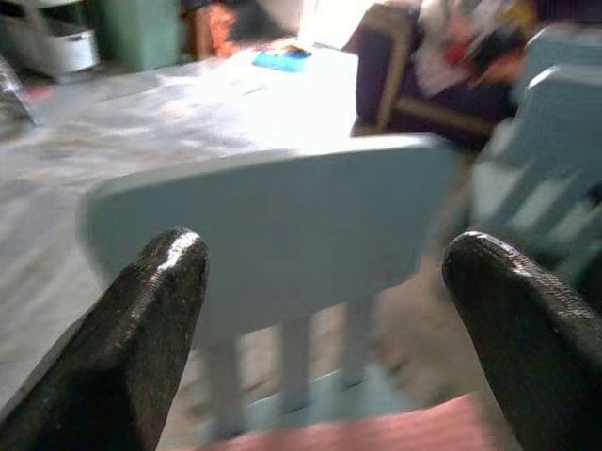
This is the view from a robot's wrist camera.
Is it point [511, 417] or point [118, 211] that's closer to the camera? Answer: Point [511, 417]
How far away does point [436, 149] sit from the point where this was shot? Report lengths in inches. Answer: 14.6 in
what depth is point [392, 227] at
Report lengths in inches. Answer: 15.3 in
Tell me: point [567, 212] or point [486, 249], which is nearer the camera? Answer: Point [486, 249]
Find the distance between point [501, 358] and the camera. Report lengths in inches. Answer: 3.2 in
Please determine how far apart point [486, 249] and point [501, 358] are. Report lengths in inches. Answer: 1.0 in
